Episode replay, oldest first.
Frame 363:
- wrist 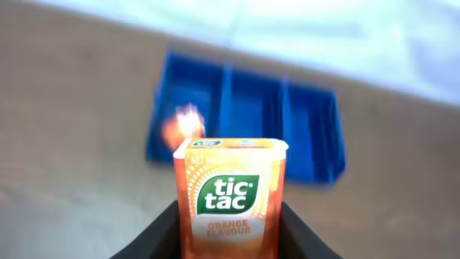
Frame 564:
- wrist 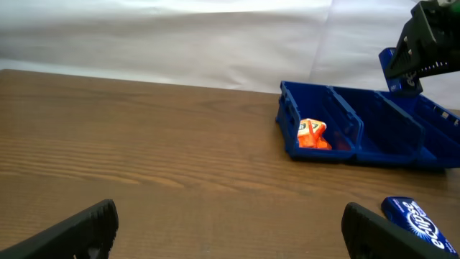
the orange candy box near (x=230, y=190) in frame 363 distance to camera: 2.9 inches.
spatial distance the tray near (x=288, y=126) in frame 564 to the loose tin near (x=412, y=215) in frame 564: 7.9 inches.
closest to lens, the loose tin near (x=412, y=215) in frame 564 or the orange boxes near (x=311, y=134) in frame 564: The loose tin.
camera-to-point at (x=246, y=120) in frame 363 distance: 16.8 inches.
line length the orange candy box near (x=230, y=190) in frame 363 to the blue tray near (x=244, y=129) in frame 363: 13.6 inches.
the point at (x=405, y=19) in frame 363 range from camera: 16.4 inches.
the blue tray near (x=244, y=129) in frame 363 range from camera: 16.4 inches.
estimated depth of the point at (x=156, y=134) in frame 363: 13.1 inches.
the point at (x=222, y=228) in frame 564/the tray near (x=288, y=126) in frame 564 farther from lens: The tray near (x=288, y=126) in frame 564.
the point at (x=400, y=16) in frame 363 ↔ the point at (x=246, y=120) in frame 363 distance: 12.9 inches.
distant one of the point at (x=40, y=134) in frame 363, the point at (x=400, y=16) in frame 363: The point at (x=400, y=16) in frame 363.
